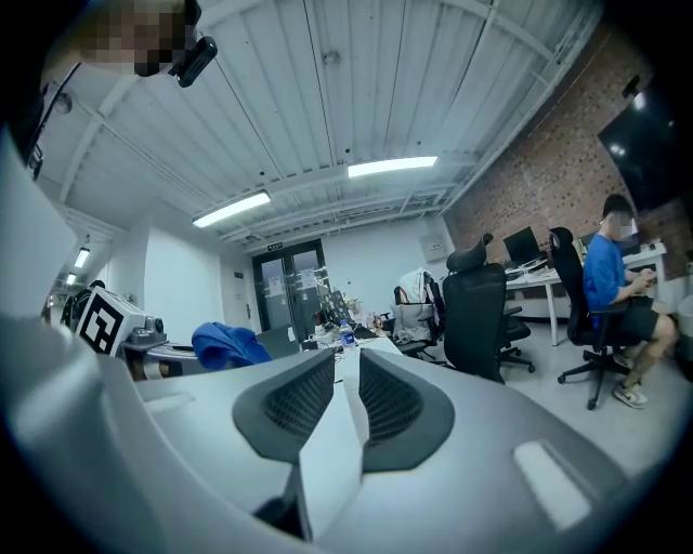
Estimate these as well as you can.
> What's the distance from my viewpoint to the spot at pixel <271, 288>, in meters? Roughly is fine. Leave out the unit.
4.0
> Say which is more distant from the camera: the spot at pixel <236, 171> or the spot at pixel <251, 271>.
spot at pixel <251, 271>
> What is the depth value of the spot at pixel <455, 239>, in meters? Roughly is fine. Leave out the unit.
3.3
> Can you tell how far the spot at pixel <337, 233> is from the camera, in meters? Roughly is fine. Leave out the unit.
3.9
